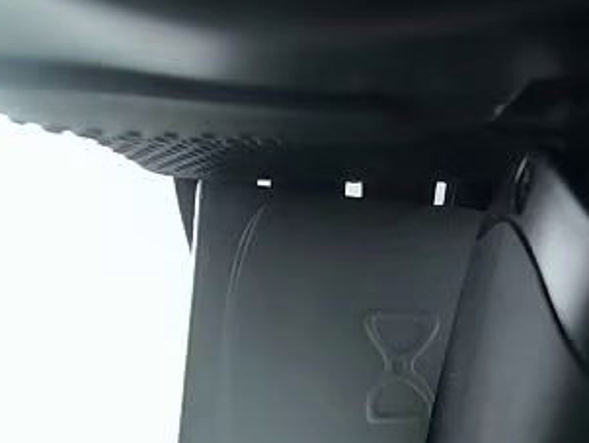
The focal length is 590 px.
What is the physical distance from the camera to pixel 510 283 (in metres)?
0.06

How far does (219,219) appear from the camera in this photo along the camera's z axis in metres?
0.09

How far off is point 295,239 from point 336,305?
0.01 metres

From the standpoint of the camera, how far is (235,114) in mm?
65

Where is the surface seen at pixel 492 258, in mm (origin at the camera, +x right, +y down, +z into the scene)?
(24, 4, 68)

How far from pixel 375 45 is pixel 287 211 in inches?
1.45

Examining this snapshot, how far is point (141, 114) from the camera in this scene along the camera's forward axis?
2.65 inches

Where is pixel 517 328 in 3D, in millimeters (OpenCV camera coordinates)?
(24, 12, 61)

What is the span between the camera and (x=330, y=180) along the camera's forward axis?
0.274ft

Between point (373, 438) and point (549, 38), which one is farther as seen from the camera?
point (373, 438)

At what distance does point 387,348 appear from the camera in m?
0.09

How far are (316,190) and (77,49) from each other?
3.6 cm

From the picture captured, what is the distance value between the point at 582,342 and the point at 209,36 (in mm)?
46

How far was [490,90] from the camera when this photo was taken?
0.06m

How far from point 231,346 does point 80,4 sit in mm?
51

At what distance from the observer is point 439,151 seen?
0.231ft

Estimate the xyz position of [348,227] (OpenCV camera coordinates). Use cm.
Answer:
(0.8, 0.1, 8.8)

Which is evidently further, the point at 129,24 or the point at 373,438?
the point at 373,438

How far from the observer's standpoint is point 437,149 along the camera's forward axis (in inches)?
2.75

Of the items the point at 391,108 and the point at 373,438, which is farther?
the point at 373,438

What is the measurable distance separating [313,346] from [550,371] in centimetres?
4.1
